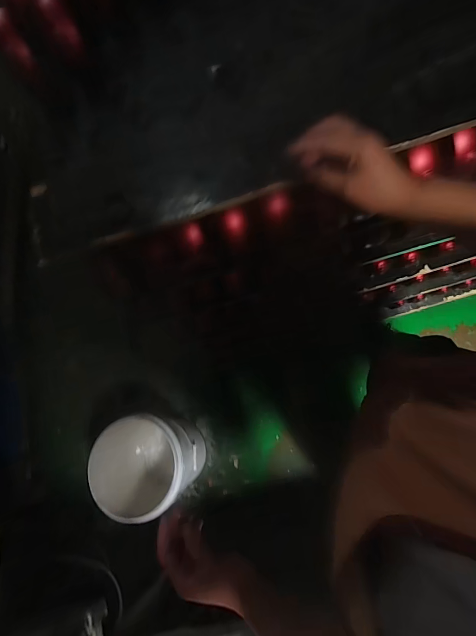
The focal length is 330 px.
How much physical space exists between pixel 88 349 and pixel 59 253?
1.440 feet

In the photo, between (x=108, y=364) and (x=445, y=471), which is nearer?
(x=445, y=471)

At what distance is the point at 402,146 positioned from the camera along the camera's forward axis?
45.2cm

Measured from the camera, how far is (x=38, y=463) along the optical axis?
1316mm

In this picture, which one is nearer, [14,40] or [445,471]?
[445,471]

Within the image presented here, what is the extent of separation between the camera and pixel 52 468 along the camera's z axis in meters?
1.359

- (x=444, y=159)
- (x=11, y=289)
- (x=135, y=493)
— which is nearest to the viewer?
(x=444, y=159)

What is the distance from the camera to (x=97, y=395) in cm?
155.2

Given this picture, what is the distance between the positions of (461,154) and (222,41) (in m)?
0.437

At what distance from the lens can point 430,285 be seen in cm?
106.4

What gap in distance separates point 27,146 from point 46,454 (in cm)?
140.3

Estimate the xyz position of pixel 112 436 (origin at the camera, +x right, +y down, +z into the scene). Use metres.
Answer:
(-0.418, 0.392, 1.090)

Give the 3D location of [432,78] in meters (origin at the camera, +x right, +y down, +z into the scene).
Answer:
(0.276, -0.339, 0.466)

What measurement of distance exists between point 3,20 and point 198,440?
1281 mm

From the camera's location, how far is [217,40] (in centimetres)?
56.4

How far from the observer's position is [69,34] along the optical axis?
1.676 feet

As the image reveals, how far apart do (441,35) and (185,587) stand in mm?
801

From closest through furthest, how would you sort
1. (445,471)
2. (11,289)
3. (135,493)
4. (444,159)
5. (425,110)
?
(445,471) < (425,110) < (444,159) < (135,493) < (11,289)

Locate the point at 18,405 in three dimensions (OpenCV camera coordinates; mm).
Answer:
(-866, 346, 1298)

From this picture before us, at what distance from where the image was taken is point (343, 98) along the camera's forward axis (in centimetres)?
48.5

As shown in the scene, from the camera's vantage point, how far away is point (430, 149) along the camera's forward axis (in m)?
0.506

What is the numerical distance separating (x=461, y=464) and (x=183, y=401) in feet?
4.209
